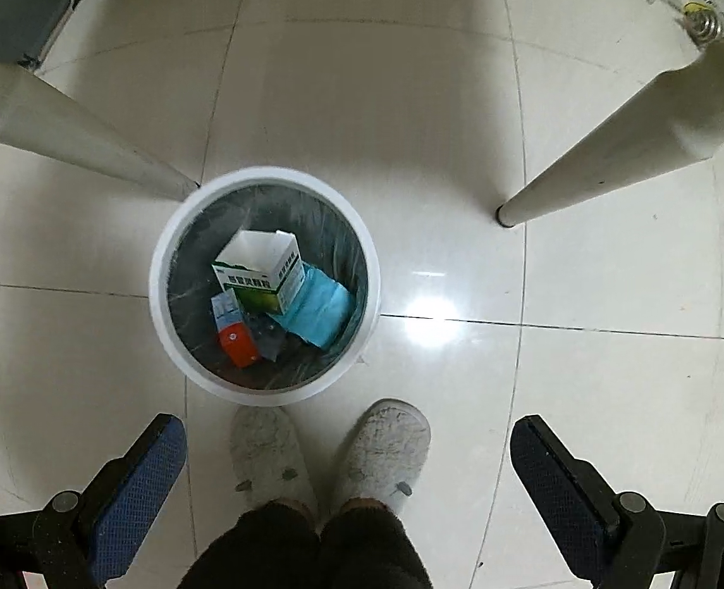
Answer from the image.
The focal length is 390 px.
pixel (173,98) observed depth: 19.6 in.
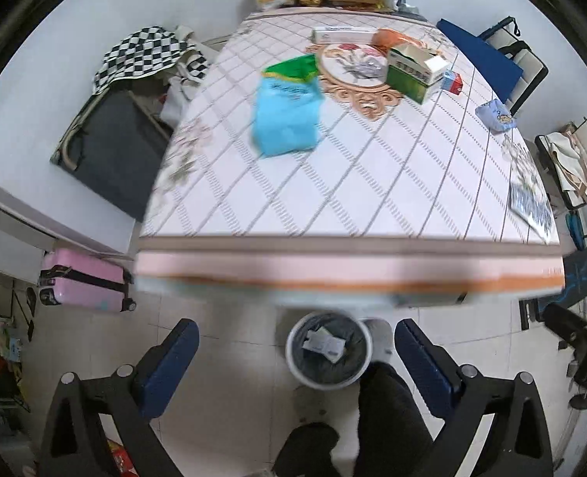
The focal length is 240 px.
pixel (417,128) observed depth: 15.4 in.
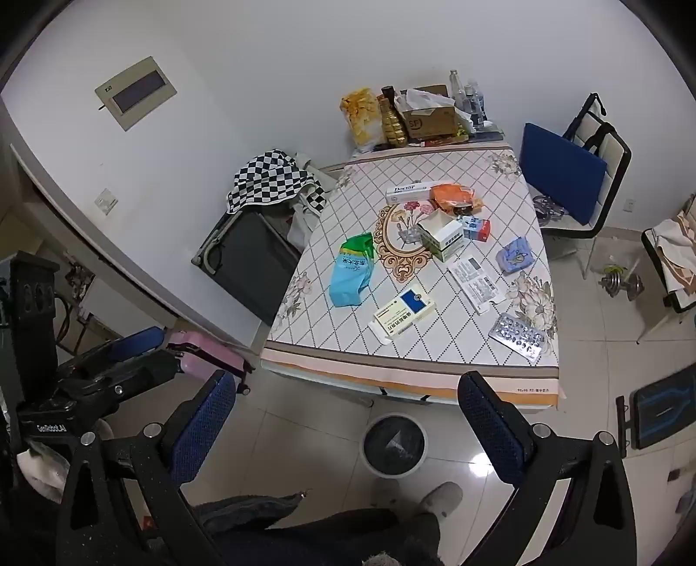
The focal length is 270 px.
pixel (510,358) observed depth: 17.6 in.
